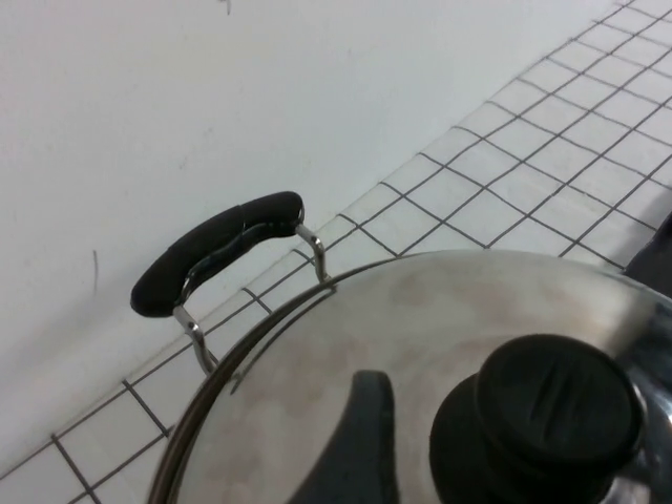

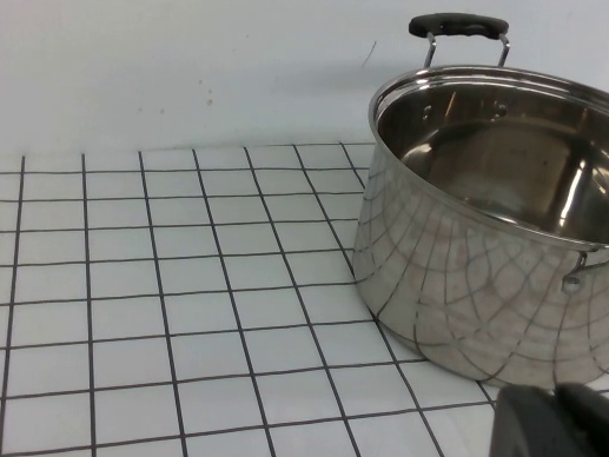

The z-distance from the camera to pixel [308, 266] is twenty-one inches.
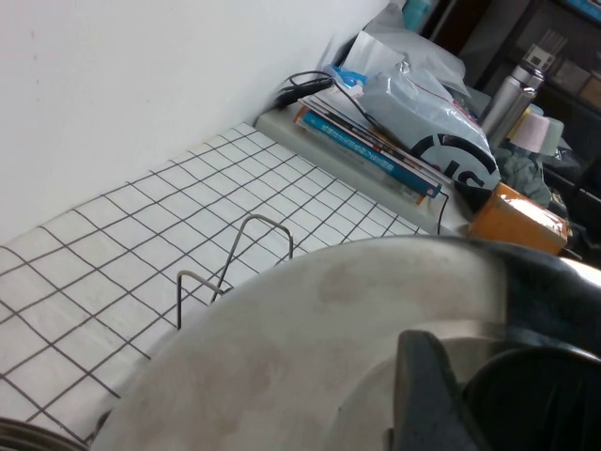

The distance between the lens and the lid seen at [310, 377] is seven inches.
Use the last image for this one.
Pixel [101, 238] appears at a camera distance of twenty-four inches.
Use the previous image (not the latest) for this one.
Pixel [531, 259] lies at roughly sixteen inches from the camera.
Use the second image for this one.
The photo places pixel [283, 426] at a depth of sixteen inches.
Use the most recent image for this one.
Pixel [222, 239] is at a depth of twenty-seven inches.
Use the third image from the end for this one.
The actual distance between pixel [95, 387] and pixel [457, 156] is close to fourteen inches.
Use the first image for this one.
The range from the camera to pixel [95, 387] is sixteen inches.
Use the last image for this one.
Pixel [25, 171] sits twenty inches from the camera.
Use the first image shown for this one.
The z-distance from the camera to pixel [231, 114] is fifteen inches.
